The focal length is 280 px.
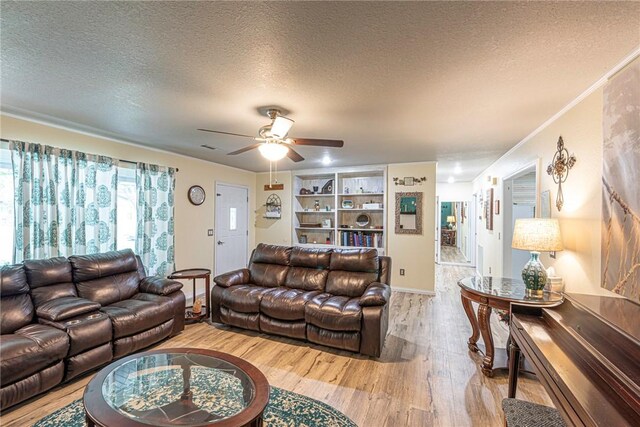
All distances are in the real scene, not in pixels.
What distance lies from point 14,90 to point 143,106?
902 millimetres

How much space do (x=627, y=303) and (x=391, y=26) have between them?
210cm

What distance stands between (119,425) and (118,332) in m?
1.59

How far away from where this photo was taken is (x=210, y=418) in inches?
60.8

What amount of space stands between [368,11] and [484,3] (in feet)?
1.71

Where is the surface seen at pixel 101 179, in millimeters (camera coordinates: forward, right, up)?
(3664, -2835, 441)

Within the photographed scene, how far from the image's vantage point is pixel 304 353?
9.73 feet

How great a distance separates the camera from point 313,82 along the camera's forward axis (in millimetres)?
2070

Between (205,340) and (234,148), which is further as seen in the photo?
(234,148)

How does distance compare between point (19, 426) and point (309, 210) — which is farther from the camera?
point (309, 210)

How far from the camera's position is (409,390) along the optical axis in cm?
233

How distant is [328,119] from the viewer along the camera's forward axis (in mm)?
2879

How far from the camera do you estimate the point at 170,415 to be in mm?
1560

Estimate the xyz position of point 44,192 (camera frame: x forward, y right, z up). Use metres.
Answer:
(3.09, -3.02, 0.23)

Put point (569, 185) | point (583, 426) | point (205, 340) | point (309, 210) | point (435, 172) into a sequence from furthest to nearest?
point (309, 210) → point (435, 172) → point (205, 340) → point (569, 185) → point (583, 426)

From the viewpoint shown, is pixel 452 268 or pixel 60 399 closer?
pixel 60 399

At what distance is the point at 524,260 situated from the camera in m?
4.41

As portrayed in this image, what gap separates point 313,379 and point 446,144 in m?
3.30

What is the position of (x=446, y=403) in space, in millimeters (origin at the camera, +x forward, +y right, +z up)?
(2170, 972, -1460)

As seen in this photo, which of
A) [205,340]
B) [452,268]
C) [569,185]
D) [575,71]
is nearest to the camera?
[575,71]

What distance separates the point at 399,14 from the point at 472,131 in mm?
2322

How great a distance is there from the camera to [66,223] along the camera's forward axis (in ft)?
10.8

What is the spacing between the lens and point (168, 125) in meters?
3.16
